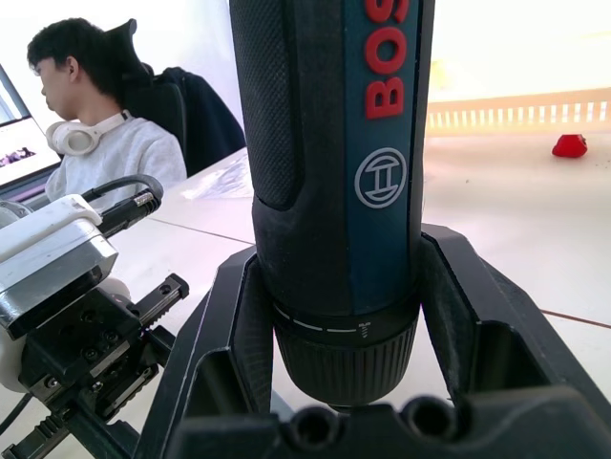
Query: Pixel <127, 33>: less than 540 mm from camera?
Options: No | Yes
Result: No
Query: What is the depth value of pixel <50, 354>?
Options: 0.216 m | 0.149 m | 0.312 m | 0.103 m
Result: 0.149 m
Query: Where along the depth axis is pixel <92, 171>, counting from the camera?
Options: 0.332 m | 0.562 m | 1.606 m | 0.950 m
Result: 0.950 m
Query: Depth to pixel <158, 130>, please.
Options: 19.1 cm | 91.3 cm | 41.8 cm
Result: 91.3 cm
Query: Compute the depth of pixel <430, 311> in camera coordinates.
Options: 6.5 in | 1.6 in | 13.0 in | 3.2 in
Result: 3.2 in
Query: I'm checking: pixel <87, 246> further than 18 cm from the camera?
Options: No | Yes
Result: No
